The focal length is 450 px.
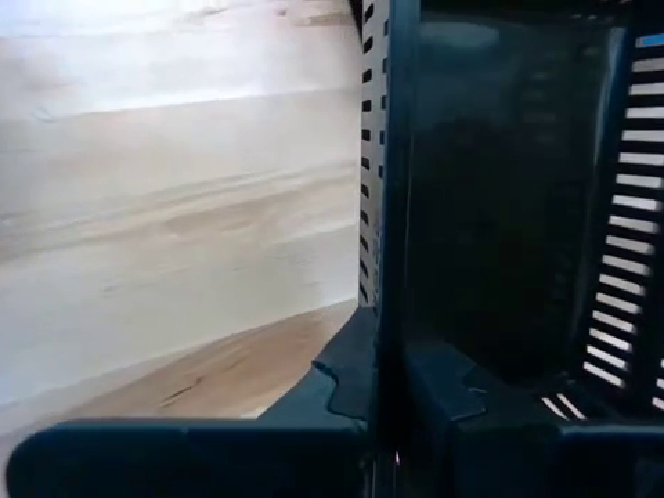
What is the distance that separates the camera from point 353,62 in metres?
0.306

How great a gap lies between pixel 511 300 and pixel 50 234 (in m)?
0.222

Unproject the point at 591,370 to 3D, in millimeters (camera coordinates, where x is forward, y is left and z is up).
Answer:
(180, -107, -50)

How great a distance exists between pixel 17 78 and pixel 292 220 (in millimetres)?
160

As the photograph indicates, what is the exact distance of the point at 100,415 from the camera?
225 millimetres

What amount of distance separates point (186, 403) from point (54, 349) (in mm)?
69

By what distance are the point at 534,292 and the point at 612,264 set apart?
0.104 feet

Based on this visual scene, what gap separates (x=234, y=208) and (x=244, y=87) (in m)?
0.076

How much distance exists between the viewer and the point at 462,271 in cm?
17.1

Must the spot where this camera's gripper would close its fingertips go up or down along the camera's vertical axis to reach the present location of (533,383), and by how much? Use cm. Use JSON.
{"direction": "down", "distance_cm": 3.6}

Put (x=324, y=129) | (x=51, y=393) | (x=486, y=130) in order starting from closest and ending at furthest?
(x=486, y=130) → (x=51, y=393) → (x=324, y=129)

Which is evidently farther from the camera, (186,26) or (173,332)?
(186,26)

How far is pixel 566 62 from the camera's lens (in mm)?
161

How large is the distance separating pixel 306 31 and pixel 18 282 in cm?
22.4

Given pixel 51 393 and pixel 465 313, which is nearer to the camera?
pixel 465 313

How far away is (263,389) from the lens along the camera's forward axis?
0.835 ft

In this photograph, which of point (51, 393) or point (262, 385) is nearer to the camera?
point (51, 393)

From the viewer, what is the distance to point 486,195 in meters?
0.166

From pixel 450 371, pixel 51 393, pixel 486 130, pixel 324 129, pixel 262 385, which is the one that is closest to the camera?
pixel 450 371

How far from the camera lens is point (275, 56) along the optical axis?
287 mm

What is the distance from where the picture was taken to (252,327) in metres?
0.257

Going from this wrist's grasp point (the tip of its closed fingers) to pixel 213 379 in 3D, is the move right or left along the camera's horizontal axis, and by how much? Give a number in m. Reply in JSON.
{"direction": "left", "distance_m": 0.078}

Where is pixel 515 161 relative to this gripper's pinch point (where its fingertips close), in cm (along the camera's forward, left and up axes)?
(5.7, -5.5, 5.3)

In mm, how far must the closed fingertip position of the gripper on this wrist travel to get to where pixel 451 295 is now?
71

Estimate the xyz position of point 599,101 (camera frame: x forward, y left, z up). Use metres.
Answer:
(0.169, -0.104, 0.057)

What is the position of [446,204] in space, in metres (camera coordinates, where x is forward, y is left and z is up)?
(0.164, -0.042, 0.017)

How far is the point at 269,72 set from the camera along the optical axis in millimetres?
284
